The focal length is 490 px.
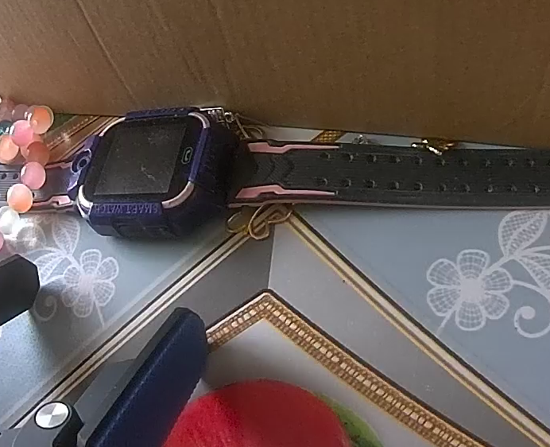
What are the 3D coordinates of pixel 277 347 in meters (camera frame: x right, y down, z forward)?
(0.000, 0.034, 0.135)

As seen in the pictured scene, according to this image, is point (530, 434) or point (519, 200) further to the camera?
point (519, 200)

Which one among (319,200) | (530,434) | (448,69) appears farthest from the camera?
(319,200)

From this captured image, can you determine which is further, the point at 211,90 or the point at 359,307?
the point at 211,90

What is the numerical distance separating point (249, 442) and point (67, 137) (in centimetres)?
14.7

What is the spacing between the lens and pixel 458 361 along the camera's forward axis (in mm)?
119

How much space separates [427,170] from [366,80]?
0.107 ft

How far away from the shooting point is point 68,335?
15.3 centimetres

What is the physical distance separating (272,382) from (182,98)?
103 millimetres

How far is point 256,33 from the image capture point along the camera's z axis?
5.32 inches

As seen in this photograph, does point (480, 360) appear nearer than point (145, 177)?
Yes

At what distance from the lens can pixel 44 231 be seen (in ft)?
0.587

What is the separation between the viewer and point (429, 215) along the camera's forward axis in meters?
0.143

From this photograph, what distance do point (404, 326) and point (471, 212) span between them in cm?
4.1

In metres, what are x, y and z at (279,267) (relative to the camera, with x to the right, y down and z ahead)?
(0.001, 0.013, 0.147)

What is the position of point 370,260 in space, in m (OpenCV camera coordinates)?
(0.027, 0.011, 0.141)

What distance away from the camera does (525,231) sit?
132 millimetres

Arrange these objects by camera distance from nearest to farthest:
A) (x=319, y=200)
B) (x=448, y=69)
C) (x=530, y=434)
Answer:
(x=530, y=434), (x=448, y=69), (x=319, y=200)

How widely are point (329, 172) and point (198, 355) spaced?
66 mm

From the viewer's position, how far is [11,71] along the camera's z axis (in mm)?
191

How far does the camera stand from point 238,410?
0.416 feet

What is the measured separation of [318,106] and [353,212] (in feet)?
0.120

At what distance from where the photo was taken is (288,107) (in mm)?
161
